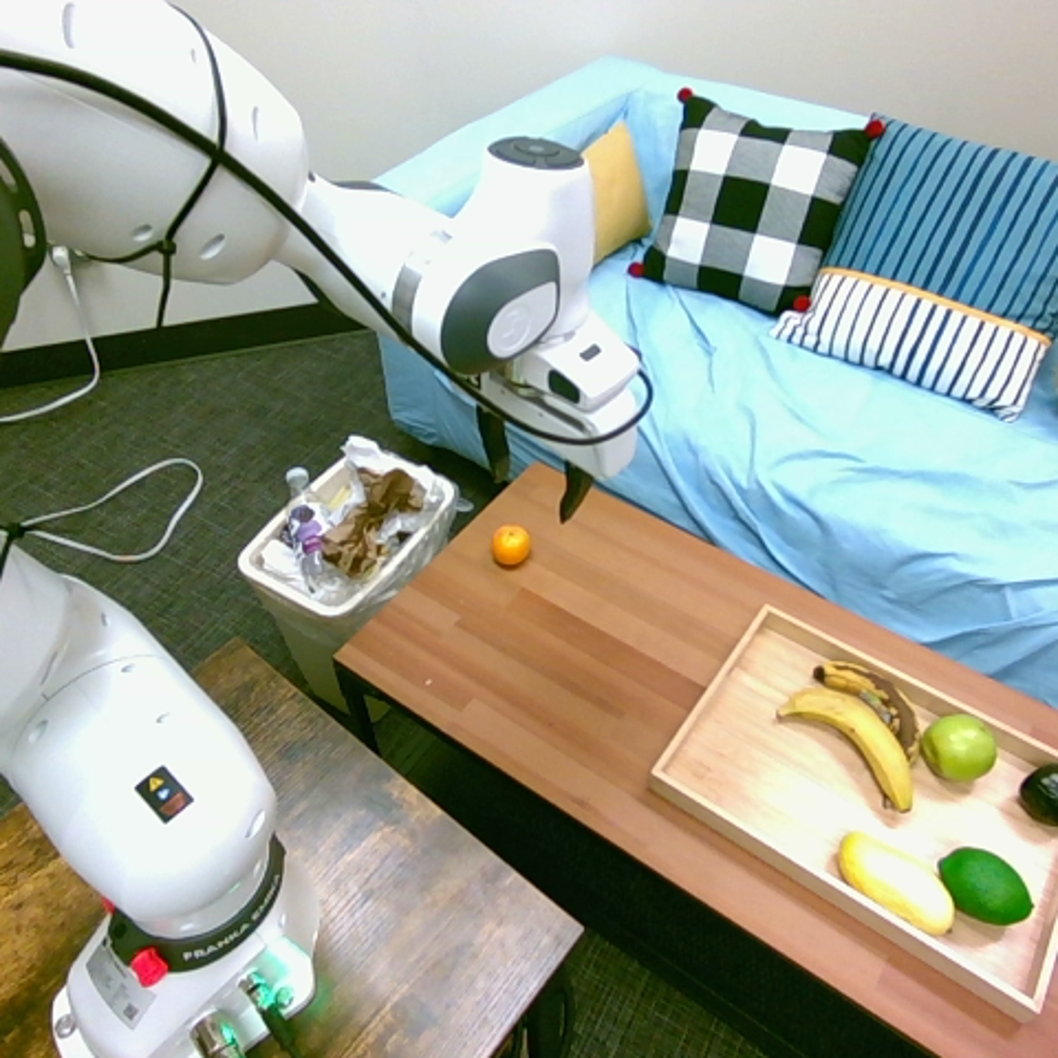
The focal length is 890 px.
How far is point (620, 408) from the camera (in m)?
0.724
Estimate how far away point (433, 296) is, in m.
0.596
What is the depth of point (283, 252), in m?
0.402
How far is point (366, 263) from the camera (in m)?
0.620
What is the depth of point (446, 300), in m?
0.591
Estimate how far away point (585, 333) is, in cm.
71.3
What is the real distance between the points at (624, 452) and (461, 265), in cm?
23.3
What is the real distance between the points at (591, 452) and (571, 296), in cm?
14.3
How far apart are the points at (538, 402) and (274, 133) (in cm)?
40.9
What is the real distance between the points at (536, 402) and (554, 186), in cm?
20.8
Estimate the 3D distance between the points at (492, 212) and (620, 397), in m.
0.192
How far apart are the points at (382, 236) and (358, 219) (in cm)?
2.1
